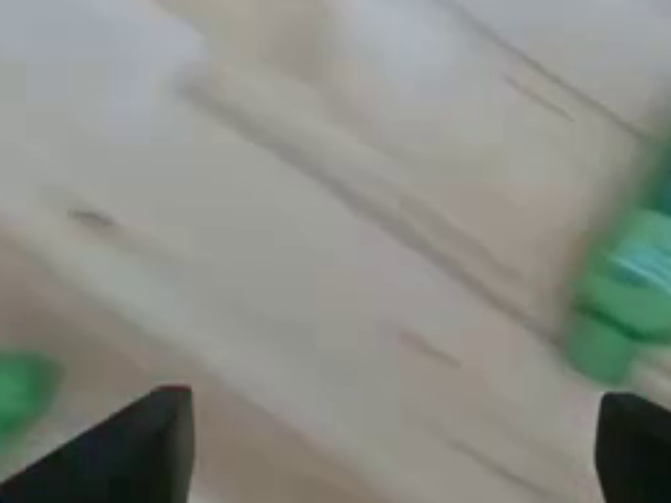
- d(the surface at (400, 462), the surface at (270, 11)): 159 mm
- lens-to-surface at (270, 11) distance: 286 mm
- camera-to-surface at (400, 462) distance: 287 mm
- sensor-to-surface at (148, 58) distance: 289 mm
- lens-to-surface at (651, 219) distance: 258 mm
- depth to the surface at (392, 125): 284 mm
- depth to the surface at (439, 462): 286 mm
